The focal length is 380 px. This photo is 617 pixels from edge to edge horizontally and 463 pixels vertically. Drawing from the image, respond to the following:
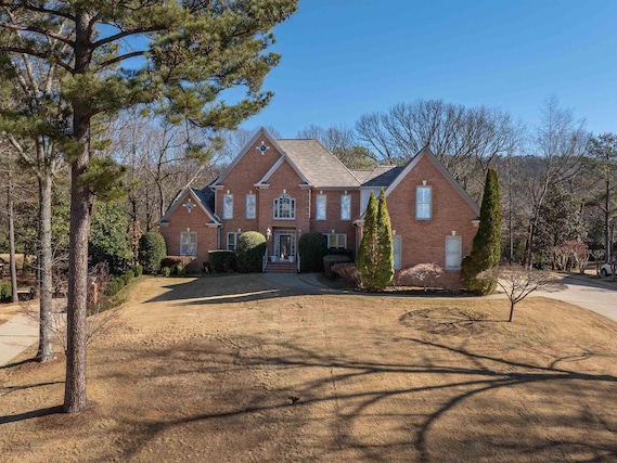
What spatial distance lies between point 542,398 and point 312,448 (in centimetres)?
511

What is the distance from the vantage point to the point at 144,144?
3111 cm

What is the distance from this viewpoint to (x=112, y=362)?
31.7 feet

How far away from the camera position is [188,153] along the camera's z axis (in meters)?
8.16

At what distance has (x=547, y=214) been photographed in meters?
30.3

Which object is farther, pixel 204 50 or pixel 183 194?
pixel 183 194

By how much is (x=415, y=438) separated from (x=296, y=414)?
2.19m

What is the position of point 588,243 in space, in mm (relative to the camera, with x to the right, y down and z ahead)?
(26914, 1143, 37004)

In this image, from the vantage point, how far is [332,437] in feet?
21.6

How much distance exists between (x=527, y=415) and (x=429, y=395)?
1780 millimetres

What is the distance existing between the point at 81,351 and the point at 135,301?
9.96m

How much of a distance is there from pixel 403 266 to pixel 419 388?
405 inches

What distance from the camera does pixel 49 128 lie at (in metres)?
6.61

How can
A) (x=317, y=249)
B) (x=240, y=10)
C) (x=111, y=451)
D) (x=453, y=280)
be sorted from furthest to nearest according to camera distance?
1. (x=317, y=249)
2. (x=453, y=280)
3. (x=240, y=10)
4. (x=111, y=451)

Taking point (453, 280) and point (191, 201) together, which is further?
point (191, 201)

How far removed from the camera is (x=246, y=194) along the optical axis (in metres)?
25.9

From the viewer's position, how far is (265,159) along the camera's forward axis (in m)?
25.9

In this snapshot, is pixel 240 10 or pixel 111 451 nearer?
pixel 111 451

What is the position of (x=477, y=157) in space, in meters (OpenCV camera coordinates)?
(15.50, -6.77, 35.10)

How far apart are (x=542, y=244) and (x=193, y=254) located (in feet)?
87.4

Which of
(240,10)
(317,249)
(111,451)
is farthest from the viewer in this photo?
(317,249)

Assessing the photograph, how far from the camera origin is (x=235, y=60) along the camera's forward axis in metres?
7.49

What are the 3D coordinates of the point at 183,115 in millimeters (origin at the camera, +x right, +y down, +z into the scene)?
(-2419, -2248, 7317)
